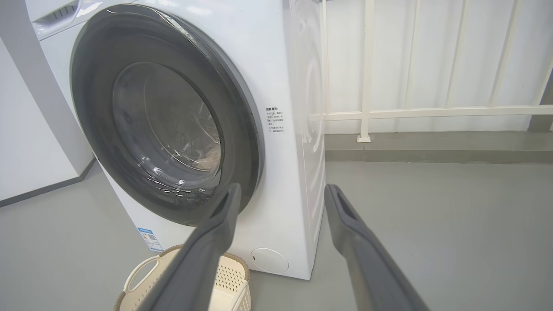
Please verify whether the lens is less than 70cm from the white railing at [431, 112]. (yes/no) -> no
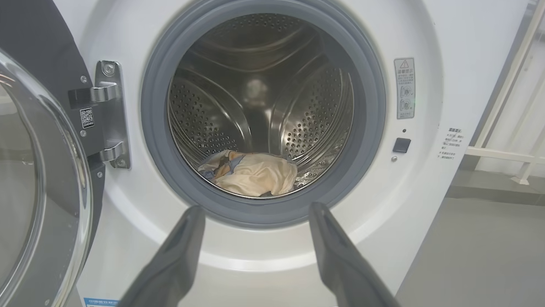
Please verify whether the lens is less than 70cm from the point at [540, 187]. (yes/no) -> no
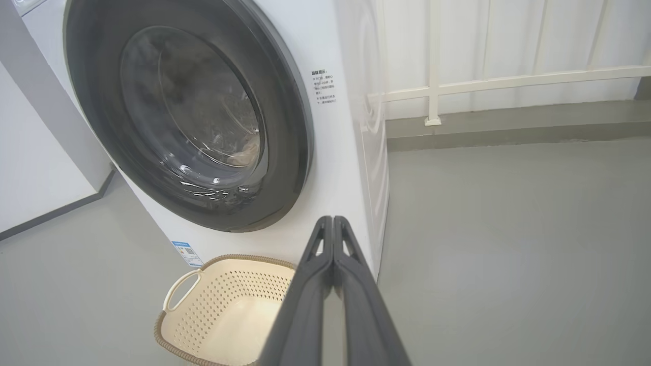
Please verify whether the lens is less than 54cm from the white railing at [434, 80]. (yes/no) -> no
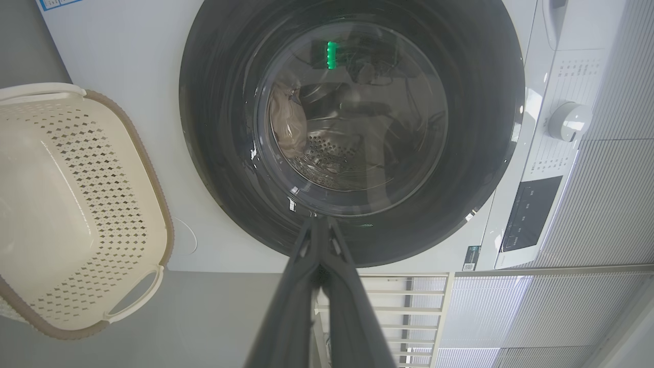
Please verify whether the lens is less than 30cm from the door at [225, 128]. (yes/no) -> no
